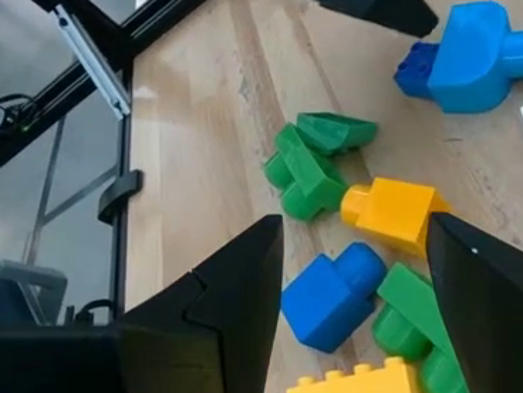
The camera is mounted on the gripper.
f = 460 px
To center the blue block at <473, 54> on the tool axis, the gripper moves 84 mm right and 16 mm up.
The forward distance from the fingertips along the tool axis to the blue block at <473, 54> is 172 mm.
